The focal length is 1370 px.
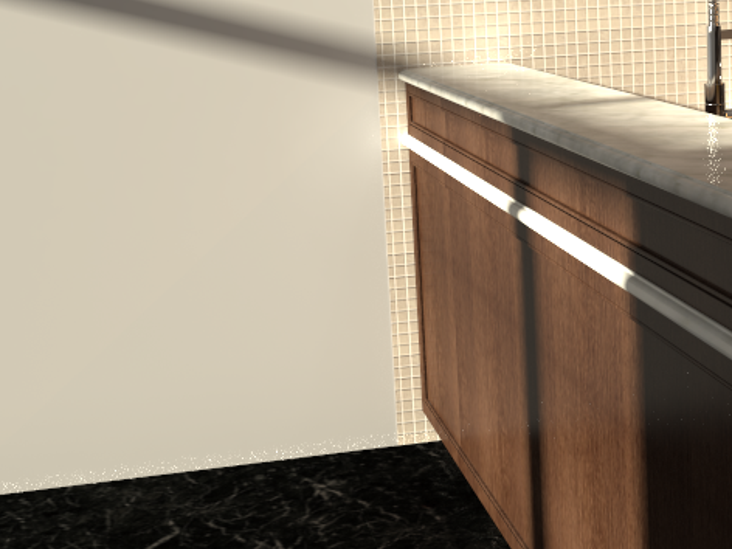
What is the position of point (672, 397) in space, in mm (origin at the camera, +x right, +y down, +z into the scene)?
(450, 181, 2008)

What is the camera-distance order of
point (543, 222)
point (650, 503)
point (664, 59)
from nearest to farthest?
point (650, 503) < point (543, 222) < point (664, 59)

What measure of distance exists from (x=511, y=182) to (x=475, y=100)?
0.90 ft

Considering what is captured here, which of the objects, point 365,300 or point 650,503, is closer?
point 650,503

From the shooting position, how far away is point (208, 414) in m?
3.93

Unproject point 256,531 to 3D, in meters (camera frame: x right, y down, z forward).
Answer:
(-0.27, 0.64, 3.51)

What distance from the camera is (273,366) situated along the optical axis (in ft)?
12.9

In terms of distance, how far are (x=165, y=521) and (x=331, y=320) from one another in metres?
0.72

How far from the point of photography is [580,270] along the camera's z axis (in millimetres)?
2358

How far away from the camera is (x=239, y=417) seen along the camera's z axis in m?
3.94

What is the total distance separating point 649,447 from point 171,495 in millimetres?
1939

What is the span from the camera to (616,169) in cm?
208

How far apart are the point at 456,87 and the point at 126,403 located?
4.49ft

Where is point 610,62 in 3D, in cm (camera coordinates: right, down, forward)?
(71, -61, 389)

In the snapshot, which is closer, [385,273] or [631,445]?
[631,445]

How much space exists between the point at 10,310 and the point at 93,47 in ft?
2.46

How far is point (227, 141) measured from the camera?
3768mm

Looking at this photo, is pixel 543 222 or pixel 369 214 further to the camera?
pixel 369 214

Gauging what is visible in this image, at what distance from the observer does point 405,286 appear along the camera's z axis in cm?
394

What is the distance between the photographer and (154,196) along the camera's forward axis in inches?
148

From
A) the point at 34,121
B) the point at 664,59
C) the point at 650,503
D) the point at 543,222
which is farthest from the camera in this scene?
the point at 664,59

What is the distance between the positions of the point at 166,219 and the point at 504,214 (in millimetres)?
1260

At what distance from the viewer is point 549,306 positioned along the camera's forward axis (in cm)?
261
